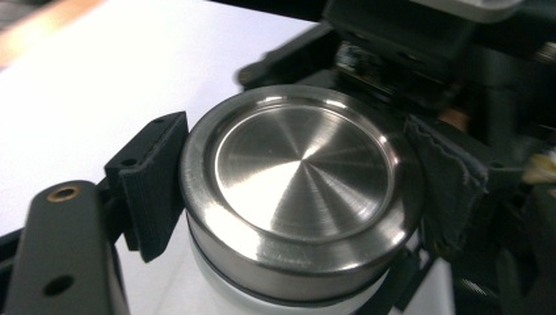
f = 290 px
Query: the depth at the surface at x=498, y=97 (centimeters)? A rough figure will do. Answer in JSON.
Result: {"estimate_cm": 10}
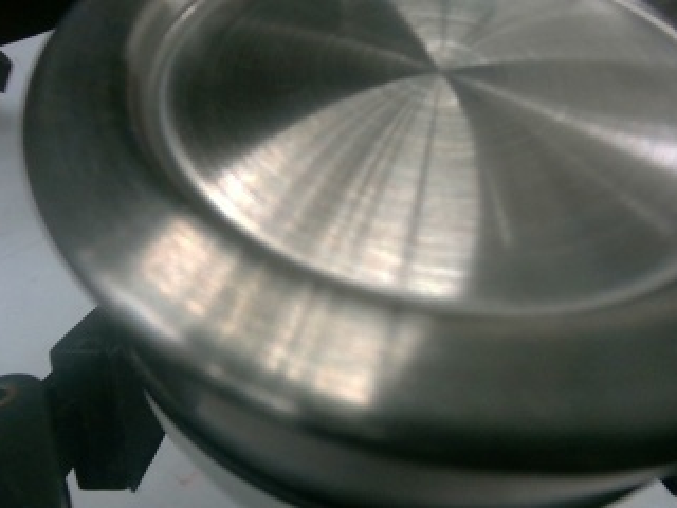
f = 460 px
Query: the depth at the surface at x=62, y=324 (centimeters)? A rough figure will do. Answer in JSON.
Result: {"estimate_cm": 21}
